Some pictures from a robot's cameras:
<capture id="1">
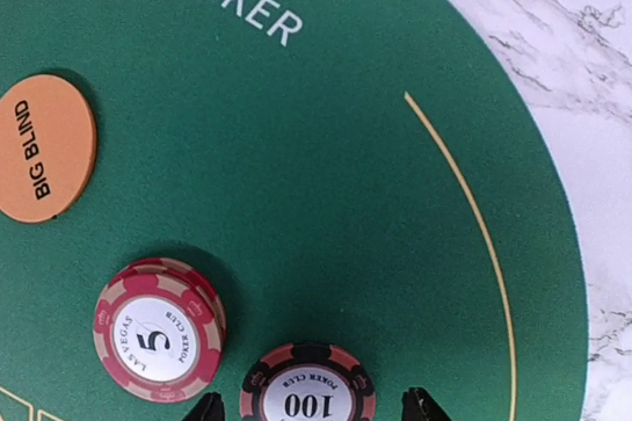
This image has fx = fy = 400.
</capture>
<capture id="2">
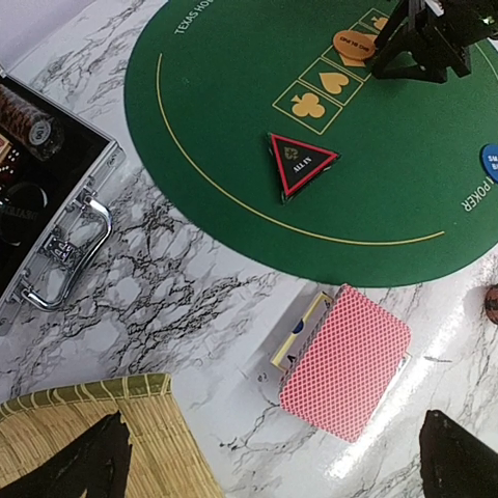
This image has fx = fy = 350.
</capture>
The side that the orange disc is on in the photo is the right.
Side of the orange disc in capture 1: left.
